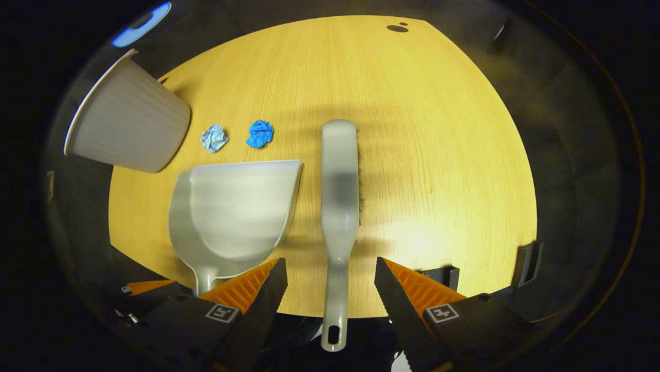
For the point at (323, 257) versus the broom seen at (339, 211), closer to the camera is the broom seen at (339, 211).
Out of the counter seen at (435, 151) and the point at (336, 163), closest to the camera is the point at (336, 163).
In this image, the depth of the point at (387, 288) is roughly 110 mm.
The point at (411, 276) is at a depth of 105 mm.
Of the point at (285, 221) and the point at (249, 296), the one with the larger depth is the point at (285, 221).
